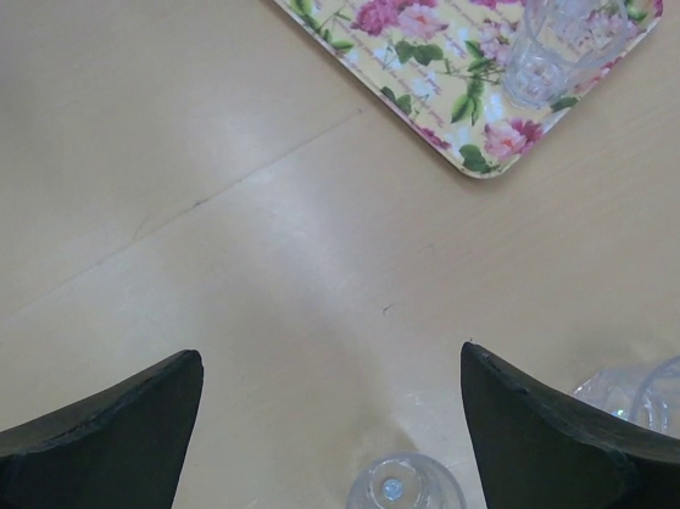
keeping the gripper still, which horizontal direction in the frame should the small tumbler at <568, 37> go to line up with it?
left
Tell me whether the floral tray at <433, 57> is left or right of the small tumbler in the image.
left
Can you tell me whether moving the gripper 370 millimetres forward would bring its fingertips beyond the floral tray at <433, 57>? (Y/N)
Y
